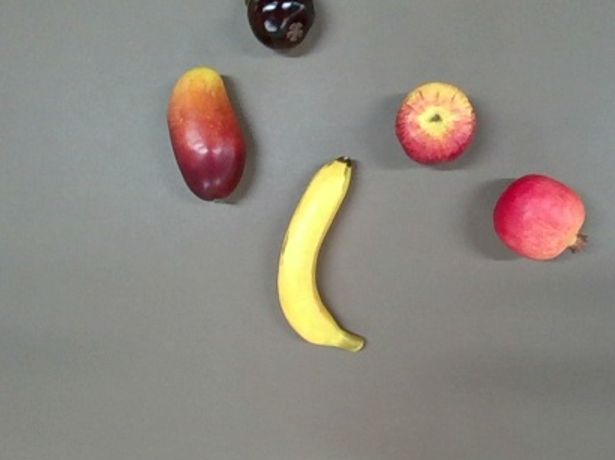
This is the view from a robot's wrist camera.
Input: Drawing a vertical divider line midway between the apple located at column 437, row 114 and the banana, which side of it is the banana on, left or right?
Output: left
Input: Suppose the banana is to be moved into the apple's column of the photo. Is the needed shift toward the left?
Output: no
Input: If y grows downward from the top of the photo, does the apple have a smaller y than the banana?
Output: yes
